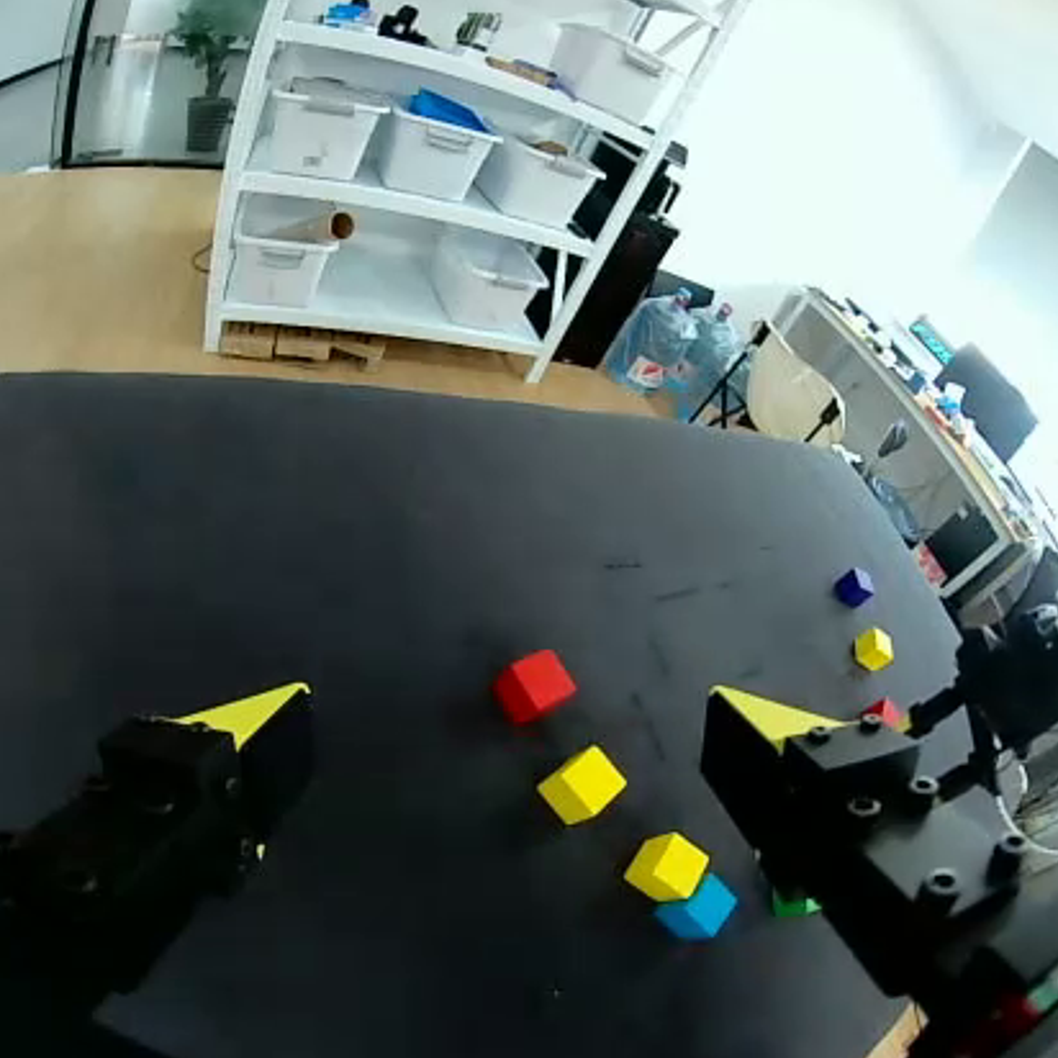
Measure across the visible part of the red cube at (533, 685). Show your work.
Physical size ≈ 4.0 cm
Edge pixels: (501, 702), (565, 670)
Apparent size = √((565 − 501)² + (702 − 670)²) = 72 px
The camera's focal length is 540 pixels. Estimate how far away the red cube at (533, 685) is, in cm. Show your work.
Distance from the camera = focal length × physical size / apparent size = 540 × 4.0 / 72 = 30.0 cm
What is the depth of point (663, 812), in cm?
28.3
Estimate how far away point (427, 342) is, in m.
1.805
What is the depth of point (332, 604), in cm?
29.4
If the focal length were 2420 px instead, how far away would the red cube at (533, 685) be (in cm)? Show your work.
Distance from the camera = focal length × physical size / apparent size = 2420 × 4.0 / 72 = 134.4 cm
